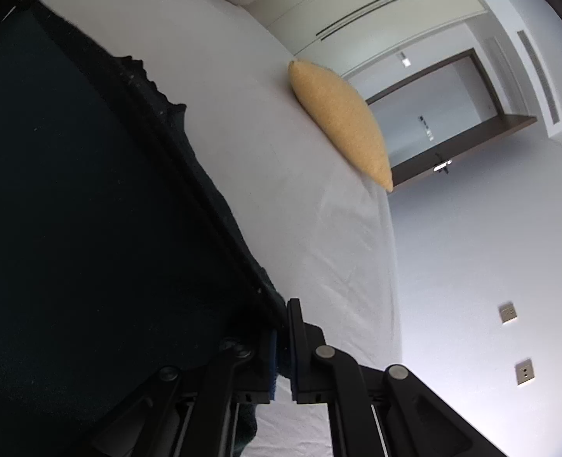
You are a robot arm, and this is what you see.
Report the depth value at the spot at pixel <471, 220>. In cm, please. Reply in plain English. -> In this image, the depth of the spot at pixel <471, 220> is roughly 134 cm.
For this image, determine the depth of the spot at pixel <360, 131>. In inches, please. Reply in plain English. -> Looking through the camera, the spot at pixel <360, 131> is about 20 in away.
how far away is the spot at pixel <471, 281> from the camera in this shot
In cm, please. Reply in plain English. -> Along the camera's viewing axis, the spot at pixel <471, 281> is 109 cm out.
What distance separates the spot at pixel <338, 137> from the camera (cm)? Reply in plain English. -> From the lens, the spot at pixel <338, 137> is about 51 cm away.
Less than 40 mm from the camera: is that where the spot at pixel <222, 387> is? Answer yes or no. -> No
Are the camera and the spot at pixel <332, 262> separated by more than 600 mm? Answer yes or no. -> No
